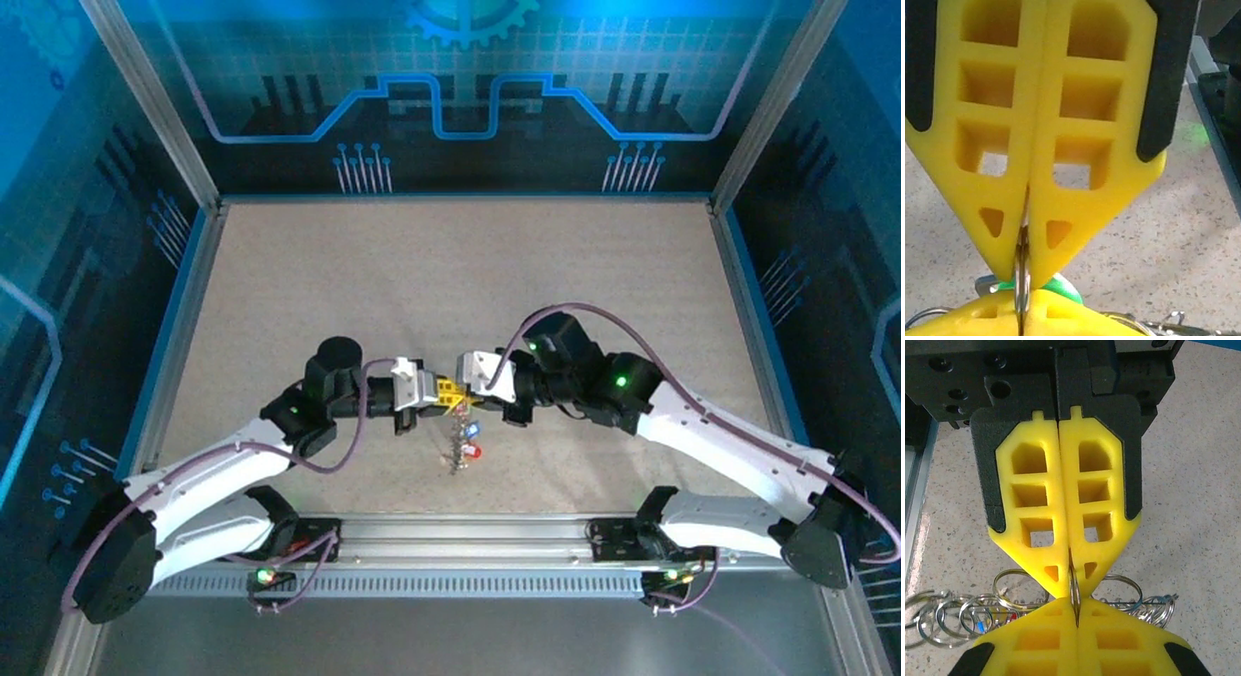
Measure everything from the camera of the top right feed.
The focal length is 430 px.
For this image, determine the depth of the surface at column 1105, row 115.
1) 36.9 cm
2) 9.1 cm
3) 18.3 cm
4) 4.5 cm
2
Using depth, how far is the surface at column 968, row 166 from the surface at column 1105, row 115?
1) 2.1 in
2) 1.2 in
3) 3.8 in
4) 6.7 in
2
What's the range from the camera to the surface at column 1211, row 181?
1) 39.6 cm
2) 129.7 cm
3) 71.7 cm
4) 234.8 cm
1
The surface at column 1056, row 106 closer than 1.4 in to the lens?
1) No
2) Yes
1
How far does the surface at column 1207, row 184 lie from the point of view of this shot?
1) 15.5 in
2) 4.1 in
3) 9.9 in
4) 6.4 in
1
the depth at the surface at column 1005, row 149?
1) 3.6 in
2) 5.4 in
1
